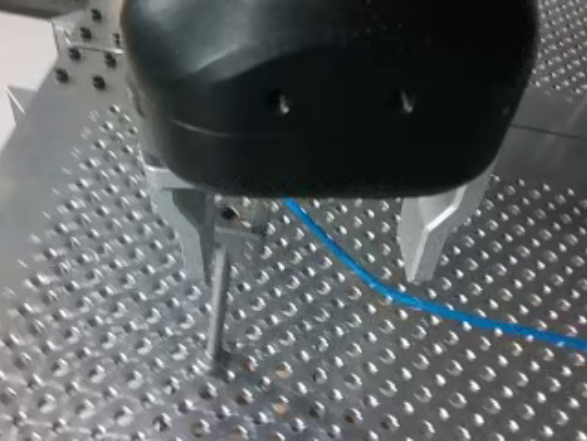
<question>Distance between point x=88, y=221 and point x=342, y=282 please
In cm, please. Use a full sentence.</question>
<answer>A string stretched from point x=88, y=221 to point x=342, y=282 would measure 16.9 cm.</answer>
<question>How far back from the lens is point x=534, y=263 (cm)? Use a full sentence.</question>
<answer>Seen from the camera, point x=534, y=263 lies at a depth of 39.8 cm.</answer>
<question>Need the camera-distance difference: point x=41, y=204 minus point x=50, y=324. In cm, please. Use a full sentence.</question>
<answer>The camera's distance to point x=41, y=204 is greater than its distance to point x=50, y=324 by 5.1 cm.</answer>
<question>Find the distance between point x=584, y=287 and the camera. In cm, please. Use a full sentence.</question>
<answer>In camera coordinates, point x=584, y=287 has a depth of 39.4 cm.</answer>
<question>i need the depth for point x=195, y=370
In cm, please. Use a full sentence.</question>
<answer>Relative to the camera, point x=195, y=370 sits at a depth of 30.6 cm.</answer>
